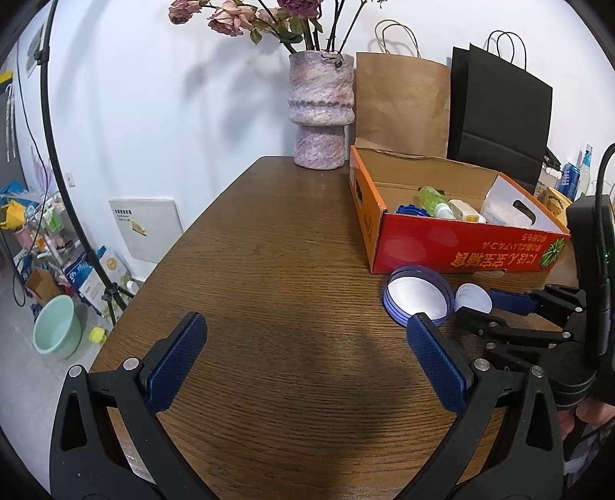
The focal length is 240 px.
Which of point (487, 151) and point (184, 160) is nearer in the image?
point (487, 151)

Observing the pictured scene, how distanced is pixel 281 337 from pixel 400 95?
0.467 metres

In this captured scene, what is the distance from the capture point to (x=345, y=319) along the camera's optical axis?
0.184 m

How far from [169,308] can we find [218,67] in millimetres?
560

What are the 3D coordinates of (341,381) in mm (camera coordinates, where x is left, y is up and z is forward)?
(-24, -94, 141)

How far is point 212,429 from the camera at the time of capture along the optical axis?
0.355 ft

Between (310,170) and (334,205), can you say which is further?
(310,170)

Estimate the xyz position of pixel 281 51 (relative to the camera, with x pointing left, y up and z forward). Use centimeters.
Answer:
(5.6, 43.3, 40.2)

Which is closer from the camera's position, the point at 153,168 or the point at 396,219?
the point at 396,219

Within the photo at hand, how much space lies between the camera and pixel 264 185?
1.290 feet

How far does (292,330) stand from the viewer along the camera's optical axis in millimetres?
176

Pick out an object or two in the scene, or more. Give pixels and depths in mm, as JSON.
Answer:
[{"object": "brown wooden table", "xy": [268, 250], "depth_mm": 254}]

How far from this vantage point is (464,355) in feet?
0.213

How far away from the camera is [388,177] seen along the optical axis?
38.5 centimetres

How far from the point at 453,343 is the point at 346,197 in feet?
1.000

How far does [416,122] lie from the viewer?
392 millimetres

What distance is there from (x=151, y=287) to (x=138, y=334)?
58mm

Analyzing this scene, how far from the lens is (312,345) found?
16.5 cm
